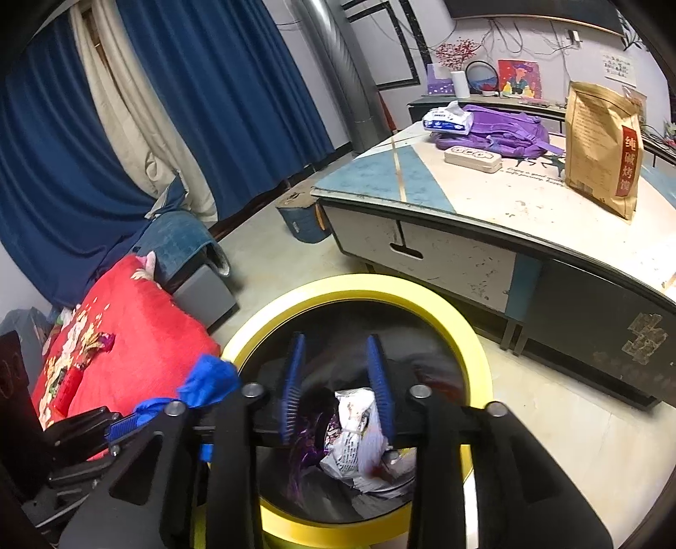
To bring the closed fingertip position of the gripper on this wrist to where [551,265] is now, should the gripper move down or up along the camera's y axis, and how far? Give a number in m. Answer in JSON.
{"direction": "up", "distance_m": 0.057}

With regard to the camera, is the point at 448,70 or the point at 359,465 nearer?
the point at 359,465

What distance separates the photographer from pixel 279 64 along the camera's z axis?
1.477m

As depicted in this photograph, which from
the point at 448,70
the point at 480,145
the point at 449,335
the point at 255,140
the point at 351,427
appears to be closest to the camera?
the point at 449,335

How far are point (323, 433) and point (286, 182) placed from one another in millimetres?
2068

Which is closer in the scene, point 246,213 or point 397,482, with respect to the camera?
point 397,482

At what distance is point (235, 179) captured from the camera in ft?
5.821

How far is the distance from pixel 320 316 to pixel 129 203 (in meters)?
1.808

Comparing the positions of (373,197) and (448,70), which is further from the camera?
(448,70)

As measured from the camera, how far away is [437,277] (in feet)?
2.087

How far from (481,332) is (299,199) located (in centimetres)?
102.4

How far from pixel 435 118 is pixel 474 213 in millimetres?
449

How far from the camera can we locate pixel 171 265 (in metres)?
0.893

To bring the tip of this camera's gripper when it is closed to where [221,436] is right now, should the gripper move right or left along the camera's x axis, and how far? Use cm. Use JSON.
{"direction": "left", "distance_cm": 3.3}

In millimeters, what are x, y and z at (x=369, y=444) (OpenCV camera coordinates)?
(46, 233, 305)

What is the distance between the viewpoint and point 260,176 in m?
1.875

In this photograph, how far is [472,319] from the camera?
2.237 ft

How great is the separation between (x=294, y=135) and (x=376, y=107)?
29.44 inches

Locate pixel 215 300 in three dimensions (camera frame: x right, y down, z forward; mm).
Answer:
(-547, 106, 1087)

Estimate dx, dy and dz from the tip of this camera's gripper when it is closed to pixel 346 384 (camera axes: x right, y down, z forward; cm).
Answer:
(1.6, 13.7, 26.6)

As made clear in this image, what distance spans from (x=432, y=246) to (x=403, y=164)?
0.283 metres

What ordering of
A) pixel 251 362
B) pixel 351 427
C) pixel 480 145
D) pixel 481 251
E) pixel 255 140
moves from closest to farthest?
pixel 251 362
pixel 351 427
pixel 481 251
pixel 480 145
pixel 255 140

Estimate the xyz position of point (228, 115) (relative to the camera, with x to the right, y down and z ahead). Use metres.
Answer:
(-0.787, -1.185, 1.506)

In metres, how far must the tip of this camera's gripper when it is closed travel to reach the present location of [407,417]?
0.063

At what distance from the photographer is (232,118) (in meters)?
1.532

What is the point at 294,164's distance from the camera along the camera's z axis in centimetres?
201.4

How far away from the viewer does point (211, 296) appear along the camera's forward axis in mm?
1064
